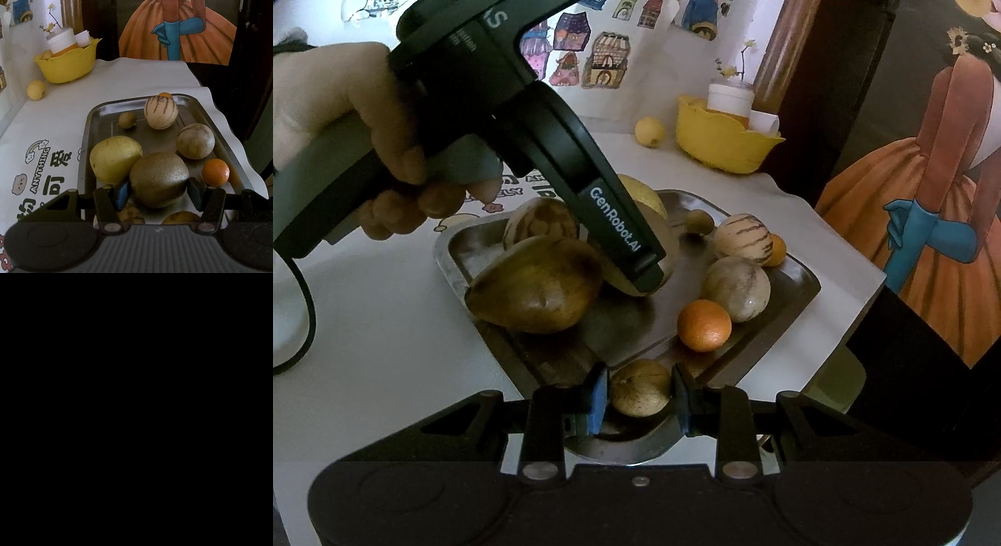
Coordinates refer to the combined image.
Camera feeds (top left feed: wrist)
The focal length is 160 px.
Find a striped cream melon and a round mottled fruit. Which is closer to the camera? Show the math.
Striped cream melon: at (160, 112), depth ≈ 22.3 cm
Round mottled fruit: at (194, 141), depth ≈ 19.1 cm
Compare the depths: 19.1 < 22.3
Closer: round mottled fruit
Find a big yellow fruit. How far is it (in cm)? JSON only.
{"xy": [114, 157], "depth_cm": 15.0}
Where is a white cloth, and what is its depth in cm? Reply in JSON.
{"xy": [56, 113], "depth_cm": 28.5}
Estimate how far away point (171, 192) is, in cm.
13.0
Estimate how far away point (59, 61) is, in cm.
30.0
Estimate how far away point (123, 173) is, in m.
0.152
